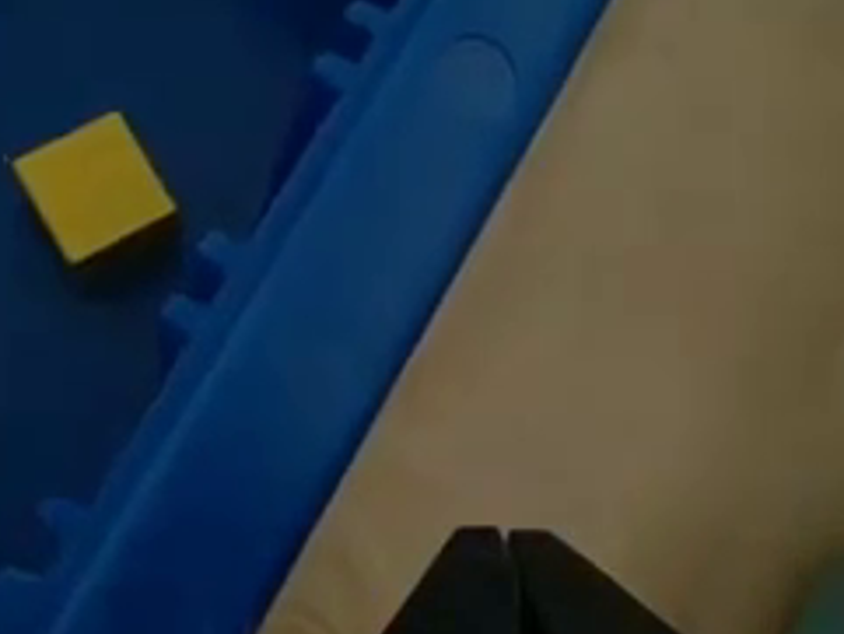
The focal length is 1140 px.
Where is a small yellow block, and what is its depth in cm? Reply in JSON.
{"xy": [92, 183], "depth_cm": 28.5}
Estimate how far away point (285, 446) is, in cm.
10.9
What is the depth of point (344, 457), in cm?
11.1
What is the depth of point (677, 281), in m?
0.329
